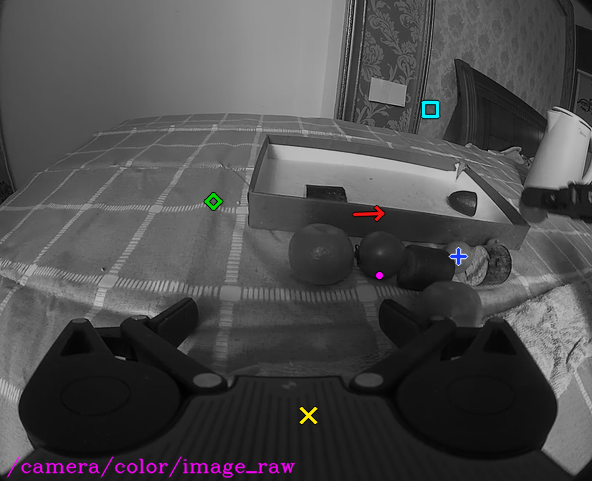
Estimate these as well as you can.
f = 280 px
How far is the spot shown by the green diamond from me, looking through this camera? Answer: 26.9 cm
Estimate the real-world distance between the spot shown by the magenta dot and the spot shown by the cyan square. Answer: 119.0 cm
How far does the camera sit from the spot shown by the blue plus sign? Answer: 19.2 cm
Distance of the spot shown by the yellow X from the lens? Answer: 4.9 cm
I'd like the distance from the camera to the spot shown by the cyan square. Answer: 103.9 cm
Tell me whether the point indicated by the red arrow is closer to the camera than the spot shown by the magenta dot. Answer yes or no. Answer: no
